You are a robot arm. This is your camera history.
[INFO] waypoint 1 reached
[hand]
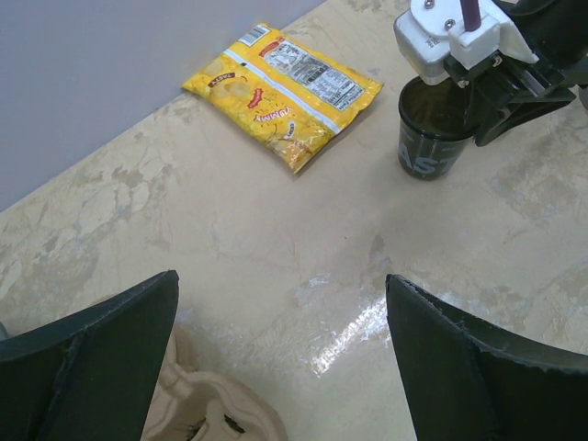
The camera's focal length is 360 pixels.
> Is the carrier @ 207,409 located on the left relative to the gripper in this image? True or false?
True.
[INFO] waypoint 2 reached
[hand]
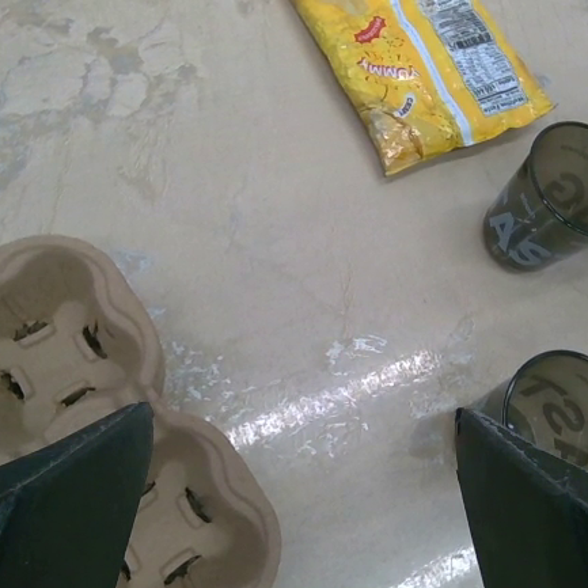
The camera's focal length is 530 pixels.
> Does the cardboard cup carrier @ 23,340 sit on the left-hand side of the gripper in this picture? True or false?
True.
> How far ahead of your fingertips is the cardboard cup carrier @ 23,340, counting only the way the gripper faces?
10.9 cm.
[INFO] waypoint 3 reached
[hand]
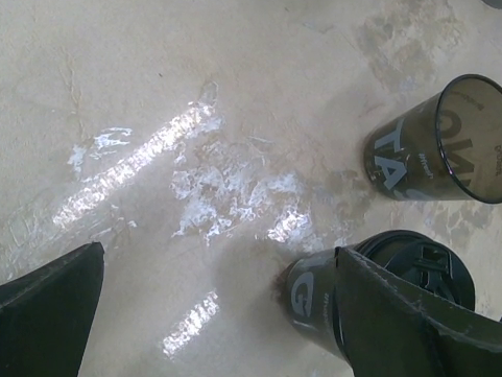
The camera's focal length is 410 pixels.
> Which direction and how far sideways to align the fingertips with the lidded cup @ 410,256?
Right: 9.8 cm.
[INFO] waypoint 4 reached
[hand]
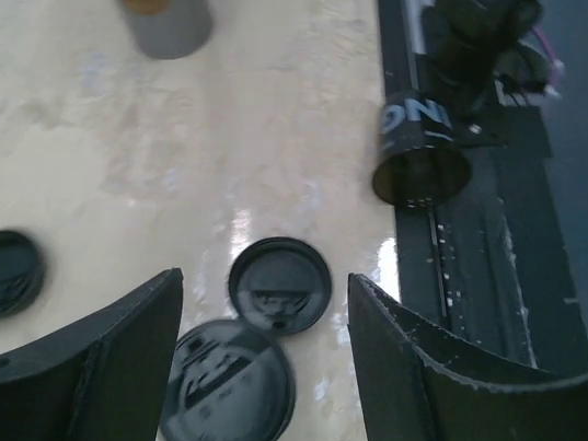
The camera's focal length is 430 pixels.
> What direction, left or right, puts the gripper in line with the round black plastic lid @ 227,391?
Left.
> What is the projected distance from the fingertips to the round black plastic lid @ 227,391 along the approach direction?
1.2 cm.
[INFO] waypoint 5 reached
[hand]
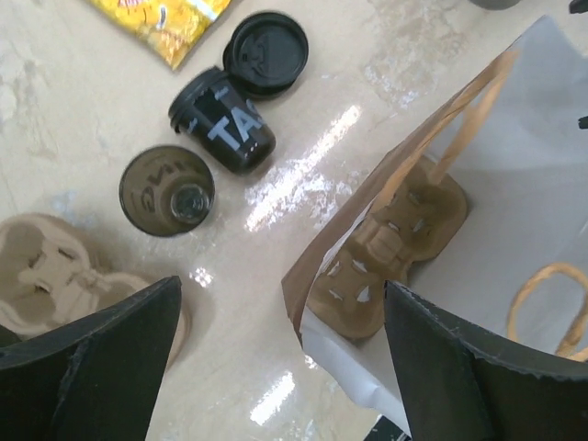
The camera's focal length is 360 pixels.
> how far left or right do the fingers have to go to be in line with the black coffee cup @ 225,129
Left: 6.6 cm.
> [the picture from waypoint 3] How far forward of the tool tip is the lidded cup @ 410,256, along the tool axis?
3.3 cm.
